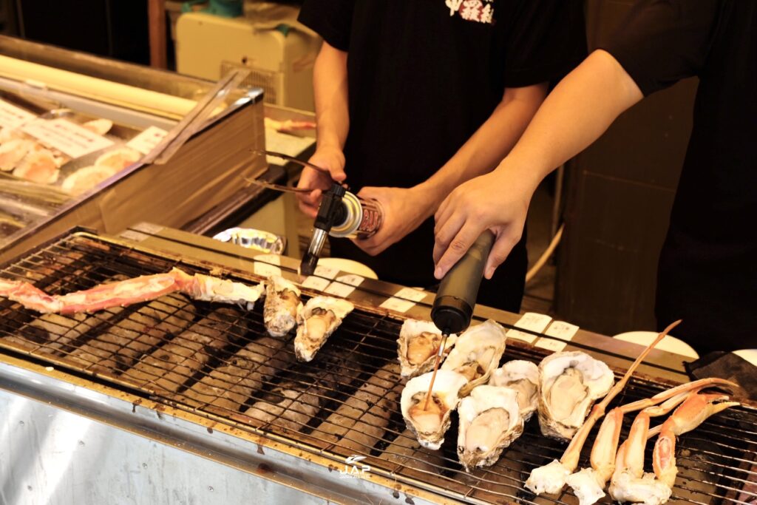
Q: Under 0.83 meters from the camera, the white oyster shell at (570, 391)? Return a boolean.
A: false
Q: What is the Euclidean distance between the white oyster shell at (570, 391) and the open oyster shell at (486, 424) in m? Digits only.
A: 0.14
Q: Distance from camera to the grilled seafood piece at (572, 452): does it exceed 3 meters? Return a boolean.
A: false
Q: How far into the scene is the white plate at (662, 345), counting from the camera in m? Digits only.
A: 1.73
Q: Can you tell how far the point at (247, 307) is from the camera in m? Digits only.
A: 1.74
